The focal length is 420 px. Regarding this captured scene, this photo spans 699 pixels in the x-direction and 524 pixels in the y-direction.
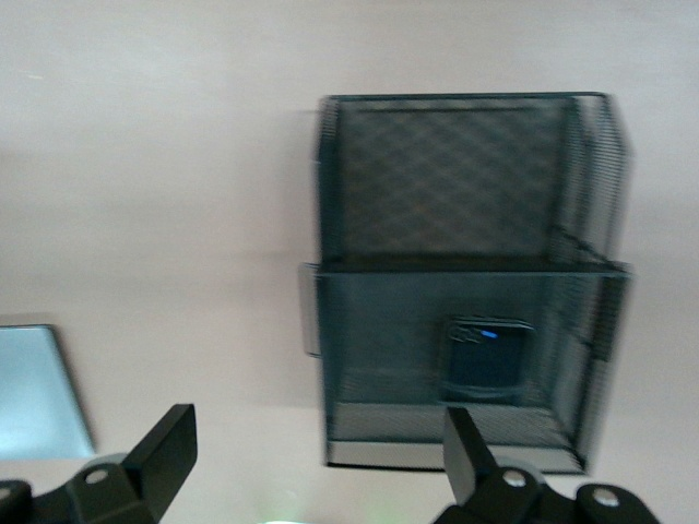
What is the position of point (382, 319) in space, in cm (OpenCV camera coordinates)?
(3.6, 6.6, 50.3)

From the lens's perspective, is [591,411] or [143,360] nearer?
[591,411]

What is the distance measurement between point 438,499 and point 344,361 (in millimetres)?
267

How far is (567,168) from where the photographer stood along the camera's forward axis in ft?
1.411

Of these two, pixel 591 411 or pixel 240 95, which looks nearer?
pixel 591 411

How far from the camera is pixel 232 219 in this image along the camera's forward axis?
484 mm

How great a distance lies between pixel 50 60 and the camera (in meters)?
0.439

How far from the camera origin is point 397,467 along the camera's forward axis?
401 millimetres

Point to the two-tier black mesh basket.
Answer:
(459,185)

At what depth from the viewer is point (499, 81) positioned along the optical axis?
41.9cm

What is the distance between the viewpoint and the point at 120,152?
0.466 m

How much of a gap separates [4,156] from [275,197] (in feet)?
1.026

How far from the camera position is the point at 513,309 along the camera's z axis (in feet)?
1.601

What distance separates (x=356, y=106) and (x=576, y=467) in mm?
408

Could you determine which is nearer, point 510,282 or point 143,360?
point 510,282

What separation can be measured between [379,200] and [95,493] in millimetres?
397

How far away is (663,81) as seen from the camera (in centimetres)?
41.0

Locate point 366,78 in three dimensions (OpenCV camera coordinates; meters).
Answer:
(0.014, -0.188, 0.426)
